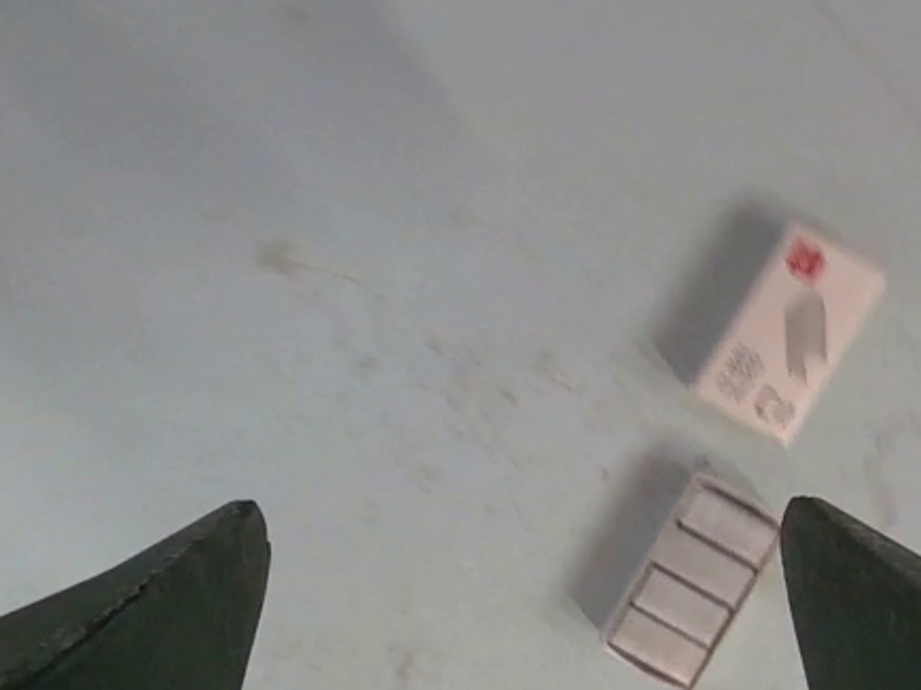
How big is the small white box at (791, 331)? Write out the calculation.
True size ≈ 5.5 cm
Opposite edges: (739, 420), (841, 249)
Size in pixels = √((841 - 739)² + (420 - 249)²) = 199 px
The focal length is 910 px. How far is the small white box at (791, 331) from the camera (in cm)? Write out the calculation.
Distance from the camera = focal length · true size / size in pixels = 910 · 5.5 / 199 = 25.2 cm
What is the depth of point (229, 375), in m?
0.27
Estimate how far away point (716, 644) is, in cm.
25.5
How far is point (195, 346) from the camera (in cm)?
26.6
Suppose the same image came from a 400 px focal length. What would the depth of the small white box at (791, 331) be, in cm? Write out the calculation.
Distance from the camera = focal length · true size / size in pixels = 400 · 5.5 / 199 = 11.1 cm
